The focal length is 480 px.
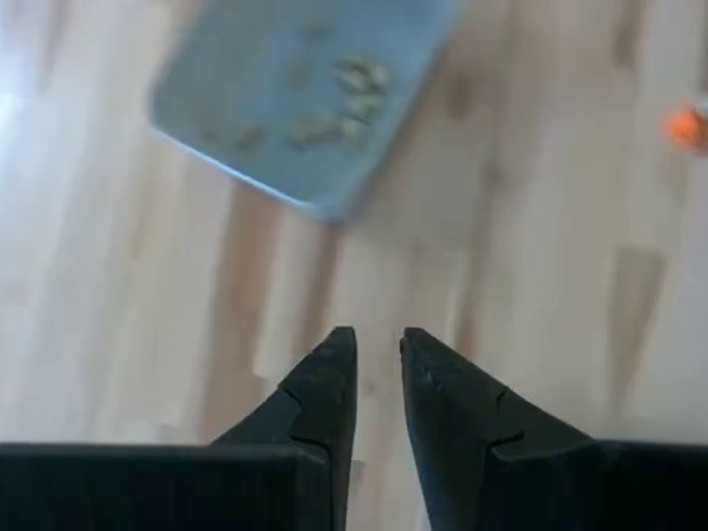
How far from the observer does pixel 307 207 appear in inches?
13.14

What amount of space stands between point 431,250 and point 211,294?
160 mm

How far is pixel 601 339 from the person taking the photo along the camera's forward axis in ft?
1.028

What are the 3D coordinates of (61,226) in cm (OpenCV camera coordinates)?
(-22.8, -3.0, 36.2)

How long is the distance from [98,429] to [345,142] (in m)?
0.274

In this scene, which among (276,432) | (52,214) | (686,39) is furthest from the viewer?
(52,214)

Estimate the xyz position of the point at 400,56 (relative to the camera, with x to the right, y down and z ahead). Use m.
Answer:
(0.034, -0.153, 0.352)

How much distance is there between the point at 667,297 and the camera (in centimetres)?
31.3

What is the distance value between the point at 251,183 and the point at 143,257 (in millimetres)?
98

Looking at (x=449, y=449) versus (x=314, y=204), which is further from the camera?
(x=314, y=204)

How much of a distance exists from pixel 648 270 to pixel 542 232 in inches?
2.80

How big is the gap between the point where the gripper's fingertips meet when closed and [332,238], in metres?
0.235

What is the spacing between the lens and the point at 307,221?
13.52 inches

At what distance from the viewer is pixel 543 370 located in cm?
31.4

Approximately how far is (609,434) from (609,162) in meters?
0.179

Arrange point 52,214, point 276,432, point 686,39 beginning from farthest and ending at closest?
1. point 52,214
2. point 686,39
3. point 276,432

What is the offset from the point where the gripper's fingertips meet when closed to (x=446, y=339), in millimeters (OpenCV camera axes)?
(55, 30, 213)

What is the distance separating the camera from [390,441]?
0.317 m

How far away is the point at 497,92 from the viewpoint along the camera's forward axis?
1.127ft

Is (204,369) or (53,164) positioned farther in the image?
(53,164)

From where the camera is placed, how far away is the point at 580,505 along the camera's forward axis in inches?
1.69

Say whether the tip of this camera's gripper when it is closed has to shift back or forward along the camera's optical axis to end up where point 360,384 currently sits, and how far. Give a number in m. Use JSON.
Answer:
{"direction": "forward", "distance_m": 0.214}

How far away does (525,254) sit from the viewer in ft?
1.069

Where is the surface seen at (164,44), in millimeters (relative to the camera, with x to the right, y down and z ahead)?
(-151, -176, 376)

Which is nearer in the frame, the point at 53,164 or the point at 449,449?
the point at 449,449

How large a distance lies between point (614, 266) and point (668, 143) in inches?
3.64

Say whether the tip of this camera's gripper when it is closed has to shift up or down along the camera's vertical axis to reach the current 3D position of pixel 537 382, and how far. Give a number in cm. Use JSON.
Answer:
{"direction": "down", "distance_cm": 5.6}
